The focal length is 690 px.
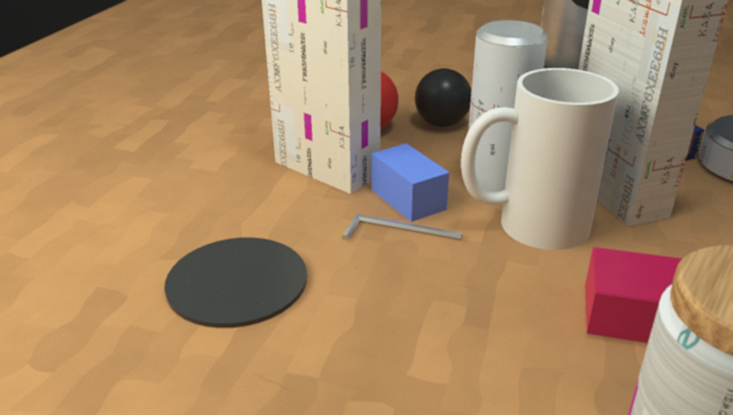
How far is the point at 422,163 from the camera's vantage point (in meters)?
0.545

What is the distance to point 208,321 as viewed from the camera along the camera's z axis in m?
0.432

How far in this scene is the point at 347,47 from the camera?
0.506 m

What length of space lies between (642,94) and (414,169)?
0.174m

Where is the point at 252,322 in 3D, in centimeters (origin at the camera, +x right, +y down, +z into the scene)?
(-7.2, 7.3, 43.4)

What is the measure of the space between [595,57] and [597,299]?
213mm

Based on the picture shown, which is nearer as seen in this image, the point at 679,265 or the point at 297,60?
the point at 679,265

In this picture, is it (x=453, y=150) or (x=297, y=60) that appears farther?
(x=453, y=150)

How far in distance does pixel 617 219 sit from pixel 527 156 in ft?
0.373

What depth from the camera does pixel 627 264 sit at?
0.431m

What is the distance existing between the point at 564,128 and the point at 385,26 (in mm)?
567

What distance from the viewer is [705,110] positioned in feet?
2.352

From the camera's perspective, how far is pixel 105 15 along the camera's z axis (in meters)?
1.026

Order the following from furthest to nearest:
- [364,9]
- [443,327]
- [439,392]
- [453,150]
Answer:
[453,150], [364,9], [443,327], [439,392]

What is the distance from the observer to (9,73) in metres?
0.817

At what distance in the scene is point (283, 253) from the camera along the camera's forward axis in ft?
1.619

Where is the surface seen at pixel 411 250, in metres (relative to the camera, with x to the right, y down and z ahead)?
(0.033, 0.031, 0.503)
